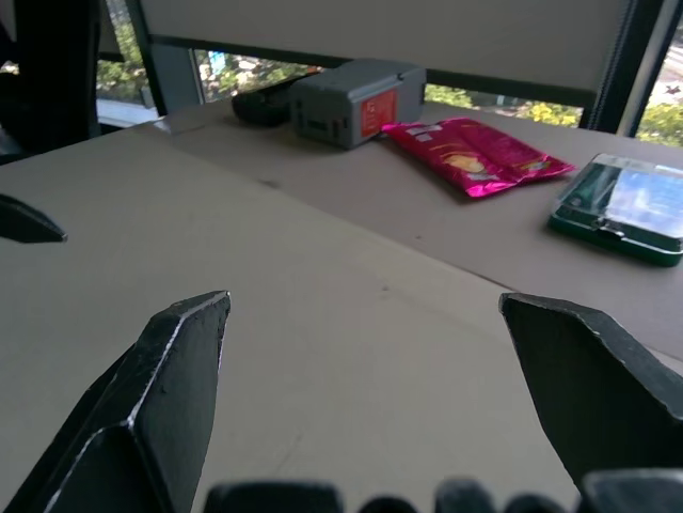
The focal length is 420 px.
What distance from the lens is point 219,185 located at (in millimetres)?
453

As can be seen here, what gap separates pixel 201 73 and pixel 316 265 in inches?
45.39

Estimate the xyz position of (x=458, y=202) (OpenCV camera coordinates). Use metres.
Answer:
(0.109, -0.047, 0.398)

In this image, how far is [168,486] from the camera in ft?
0.214

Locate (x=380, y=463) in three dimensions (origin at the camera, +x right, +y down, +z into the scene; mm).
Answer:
(18, 102, 203)

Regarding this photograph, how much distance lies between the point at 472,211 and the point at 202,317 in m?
0.335

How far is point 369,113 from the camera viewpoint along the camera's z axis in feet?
1.649

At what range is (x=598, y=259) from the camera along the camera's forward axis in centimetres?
31.8

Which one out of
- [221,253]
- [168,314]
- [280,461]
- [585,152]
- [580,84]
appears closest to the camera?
[168,314]

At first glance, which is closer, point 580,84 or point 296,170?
point 296,170

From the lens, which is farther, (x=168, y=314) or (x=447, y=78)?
(x=447, y=78)

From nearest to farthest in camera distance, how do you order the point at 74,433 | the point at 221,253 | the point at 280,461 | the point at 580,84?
the point at 74,433 < the point at 280,461 < the point at 221,253 < the point at 580,84

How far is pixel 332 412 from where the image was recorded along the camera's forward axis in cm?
22.7

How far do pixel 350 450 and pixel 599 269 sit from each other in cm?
22.7

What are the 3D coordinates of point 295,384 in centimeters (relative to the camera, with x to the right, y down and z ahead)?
(-2.7, 7.6, 24.3)

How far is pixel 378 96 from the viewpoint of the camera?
0.503 m

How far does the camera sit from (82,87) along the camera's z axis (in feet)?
2.875

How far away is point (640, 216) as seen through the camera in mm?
323

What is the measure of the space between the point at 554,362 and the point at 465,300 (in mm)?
211

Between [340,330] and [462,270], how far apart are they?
0.349ft

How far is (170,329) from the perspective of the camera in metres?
0.074

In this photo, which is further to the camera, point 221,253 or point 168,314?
point 221,253

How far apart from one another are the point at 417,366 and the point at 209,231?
230 mm
